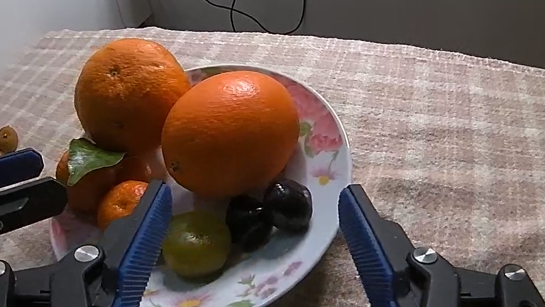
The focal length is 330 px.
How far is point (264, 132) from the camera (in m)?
0.153
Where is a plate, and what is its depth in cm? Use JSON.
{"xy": [263, 276], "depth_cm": 12.8}
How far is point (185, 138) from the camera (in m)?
0.150
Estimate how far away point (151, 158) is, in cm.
19.8
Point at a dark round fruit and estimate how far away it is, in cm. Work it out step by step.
Position in the image: (287, 202)
Opposite edges: (263, 206), (311, 206)
Size in pixels = 311 - 263 = 48 px
Real size: about 2.2 cm
Distance = focal length * real size / size in pixels = 330 * 2.2 / 48 = 15.1 cm
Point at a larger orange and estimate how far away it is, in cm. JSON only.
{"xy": [230, 134], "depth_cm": 14.7}
